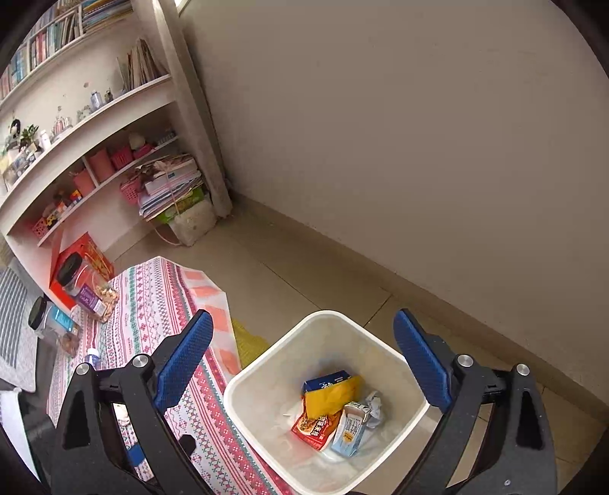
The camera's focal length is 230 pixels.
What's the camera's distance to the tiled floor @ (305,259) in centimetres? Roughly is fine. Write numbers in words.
eighty-two centimetres
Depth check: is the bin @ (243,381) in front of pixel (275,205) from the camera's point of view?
yes
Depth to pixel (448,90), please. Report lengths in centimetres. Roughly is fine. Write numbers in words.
twenty-five centimetres
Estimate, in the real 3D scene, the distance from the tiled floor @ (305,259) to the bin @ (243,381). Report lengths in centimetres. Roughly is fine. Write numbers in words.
fifty-five centimetres
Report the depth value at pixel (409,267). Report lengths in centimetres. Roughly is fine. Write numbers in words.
fifty-four centimetres
